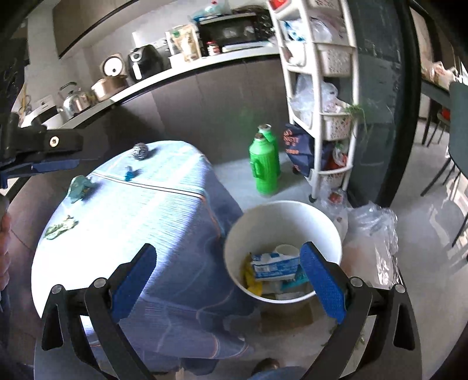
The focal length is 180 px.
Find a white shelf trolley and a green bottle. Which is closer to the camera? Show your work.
White shelf trolley: pixel (325, 60), depth ~ 43.3 cm
Green bottle: pixel (262, 157), depth ~ 87.2 cm
Compare the depths: 43.3 < 87.2
Answer: white shelf trolley
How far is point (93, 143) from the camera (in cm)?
79.9
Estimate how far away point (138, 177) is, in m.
0.362
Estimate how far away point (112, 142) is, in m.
0.976
